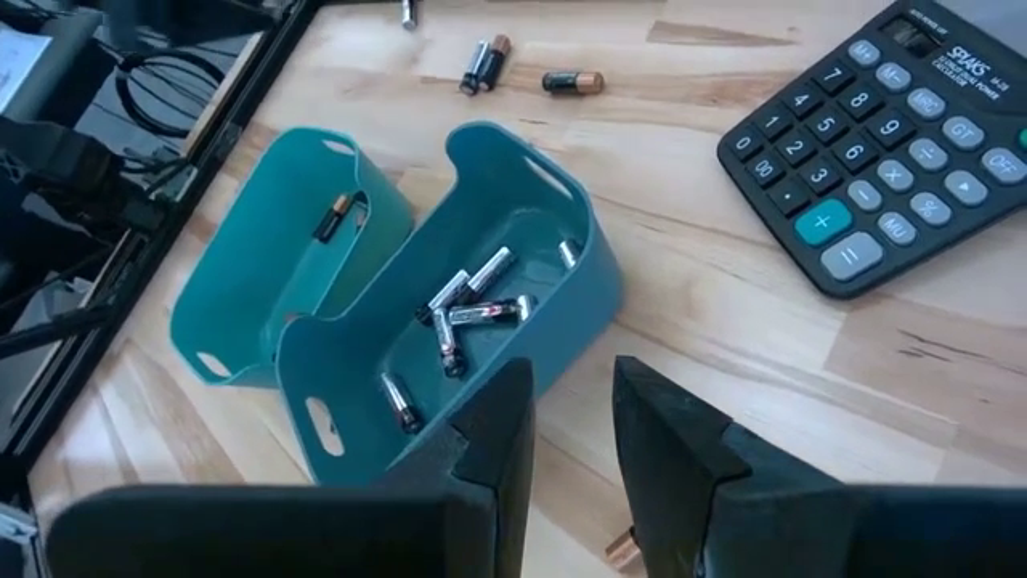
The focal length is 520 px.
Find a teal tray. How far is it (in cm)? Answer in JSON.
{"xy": [273, 275], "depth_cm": 47.4}
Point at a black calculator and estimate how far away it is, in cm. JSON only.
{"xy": [875, 161], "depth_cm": 23.9}
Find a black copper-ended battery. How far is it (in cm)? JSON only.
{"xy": [562, 82], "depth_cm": 38.6}
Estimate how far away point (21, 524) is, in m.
0.584
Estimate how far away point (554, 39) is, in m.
0.426
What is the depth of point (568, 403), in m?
0.299
